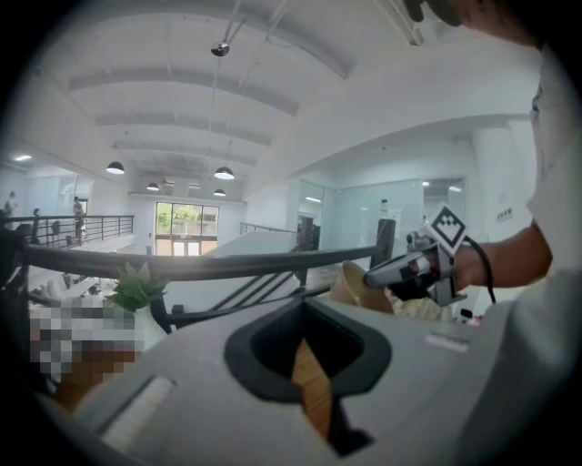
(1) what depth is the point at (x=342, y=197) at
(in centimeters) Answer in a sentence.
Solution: The camera sees the point at (x=342, y=197) at a depth of 409 cm.
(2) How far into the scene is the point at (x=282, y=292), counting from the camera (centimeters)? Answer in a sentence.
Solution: From the lens, the point at (x=282, y=292) is about 229 cm away.
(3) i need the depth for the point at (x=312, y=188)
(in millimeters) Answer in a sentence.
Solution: The depth of the point at (x=312, y=188) is 4022 mm.
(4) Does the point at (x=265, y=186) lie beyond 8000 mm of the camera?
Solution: No
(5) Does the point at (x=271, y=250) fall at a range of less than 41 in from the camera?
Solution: No
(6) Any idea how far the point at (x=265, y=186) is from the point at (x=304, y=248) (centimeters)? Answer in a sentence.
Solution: As the crow flies, the point at (x=265, y=186) to the point at (x=304, y=248) is 249 cm.
